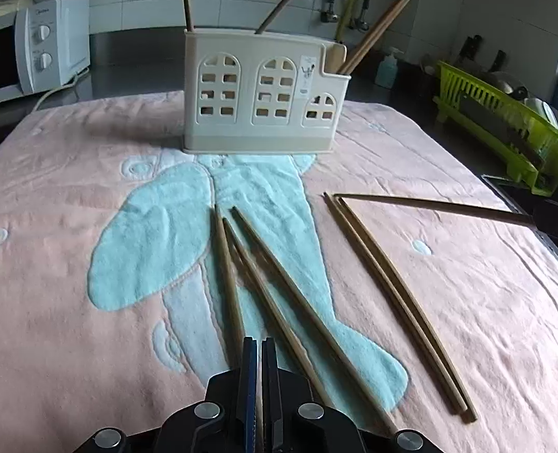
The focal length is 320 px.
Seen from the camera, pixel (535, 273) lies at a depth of 29.9cm.
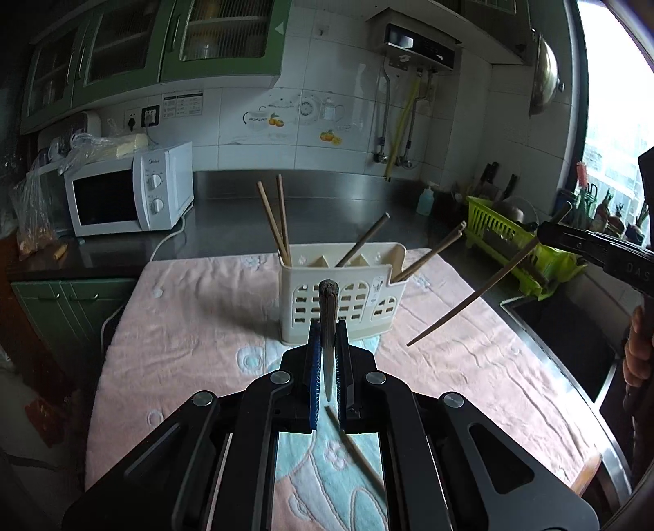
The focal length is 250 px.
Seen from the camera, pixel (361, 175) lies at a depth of 111.3cm.
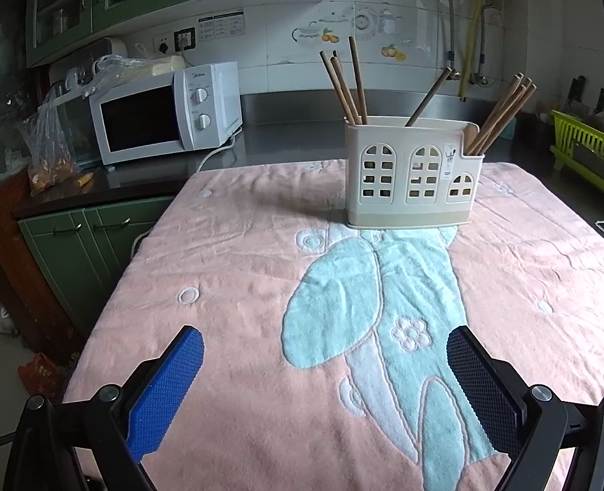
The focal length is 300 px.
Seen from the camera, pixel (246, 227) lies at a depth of 42.7cm.
